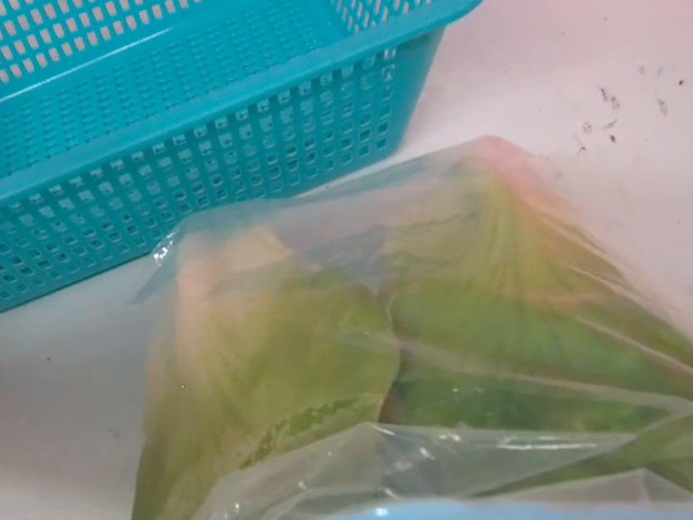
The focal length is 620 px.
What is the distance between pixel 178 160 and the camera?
1.013 ft

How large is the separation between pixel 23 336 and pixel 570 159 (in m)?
0.33

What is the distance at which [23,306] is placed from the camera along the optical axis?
355mm

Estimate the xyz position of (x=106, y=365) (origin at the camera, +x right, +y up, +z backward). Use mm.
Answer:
(-137, -56, -328)

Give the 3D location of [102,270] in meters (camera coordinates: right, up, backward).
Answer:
(-0.150, -0.006, -0.358)

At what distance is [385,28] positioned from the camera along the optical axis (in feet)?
0.96

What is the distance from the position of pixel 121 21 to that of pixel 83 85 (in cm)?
5.4

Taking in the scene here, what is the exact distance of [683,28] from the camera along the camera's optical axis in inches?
17.19

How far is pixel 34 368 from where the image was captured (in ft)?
1.08

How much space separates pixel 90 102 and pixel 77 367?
0.22 metres

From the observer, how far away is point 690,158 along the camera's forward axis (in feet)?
1.24

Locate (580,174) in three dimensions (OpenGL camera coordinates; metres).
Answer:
(0.124, 0.041, -0.378)

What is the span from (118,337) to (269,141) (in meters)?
0.13

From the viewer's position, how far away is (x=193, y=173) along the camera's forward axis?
0.32 metres

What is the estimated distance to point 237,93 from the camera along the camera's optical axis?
281 millimetres

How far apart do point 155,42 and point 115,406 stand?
0.29 meters

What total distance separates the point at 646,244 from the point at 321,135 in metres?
0.17

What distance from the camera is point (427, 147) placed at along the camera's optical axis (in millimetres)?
401
